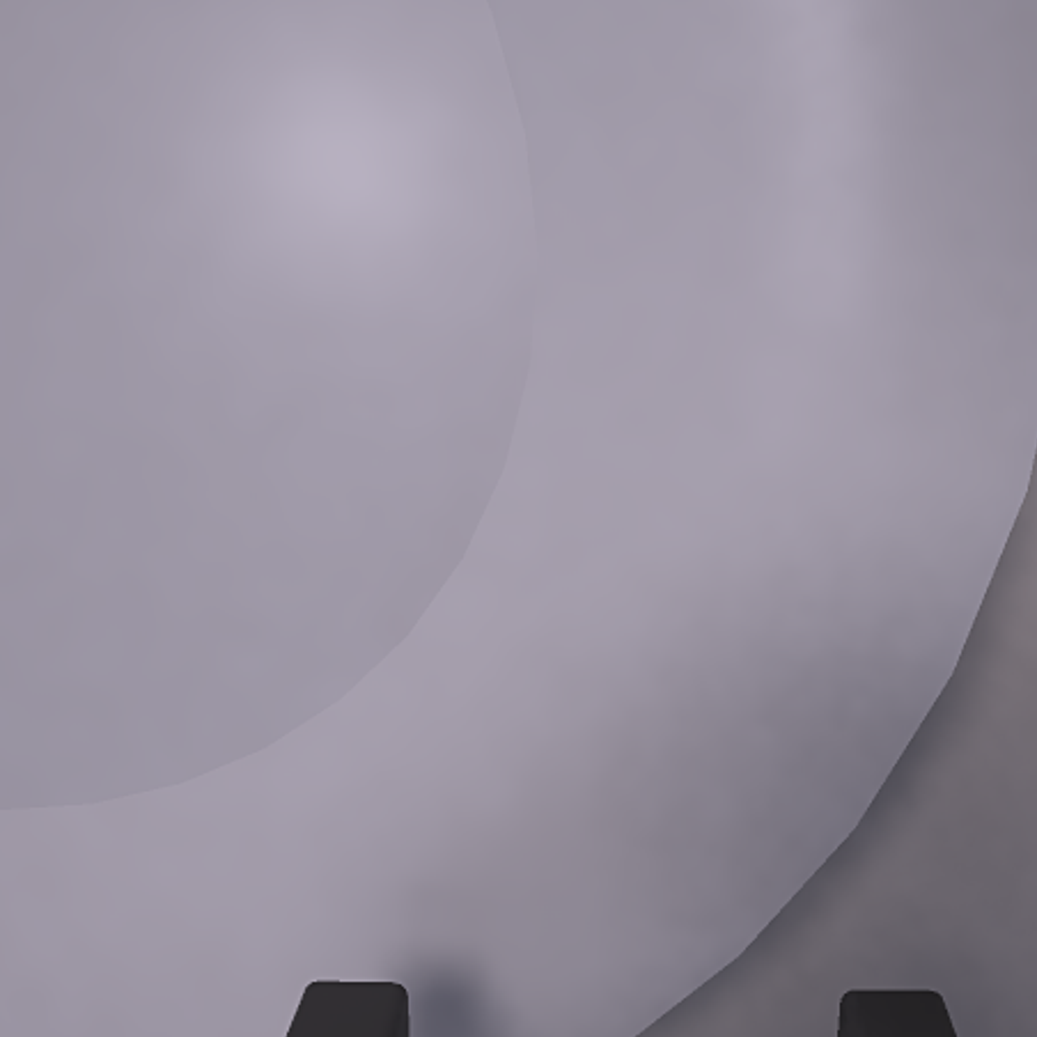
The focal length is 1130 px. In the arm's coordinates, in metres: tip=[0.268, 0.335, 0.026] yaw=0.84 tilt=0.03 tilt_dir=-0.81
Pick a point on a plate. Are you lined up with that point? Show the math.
Plate: pixel (388, 453)
Going straight down, the gripper lands at: (625, 932)
Offset right in the image ~ -0.027 m
Offset up in the image ~ 0.051 m
Image right, in the arm's axes = (cos(yaw), sin(yaw)) = (cos(0.84), sin(0.84)) = (0.667, 0.745)
Image up, in the arm's axes = (-sin(yaw), cos(yaw)) = (-0.745, 0.667)
Move = offset right * image right + offset up * image up = -0.027 * (0.667, 0.745) + 0.051 * (-0.745, 0.667) = (-0.056, 0.014) m
Goal = tip + move = (0.268, 0.335) + (-0.056, 0.014) = (0.212, 0.349) m
Length of the move = sqrt((-0.056)**2 + 0.014**2) = 0.058 m
Lined up (within 0.02 m)? 0.058 >= 0.02, so no
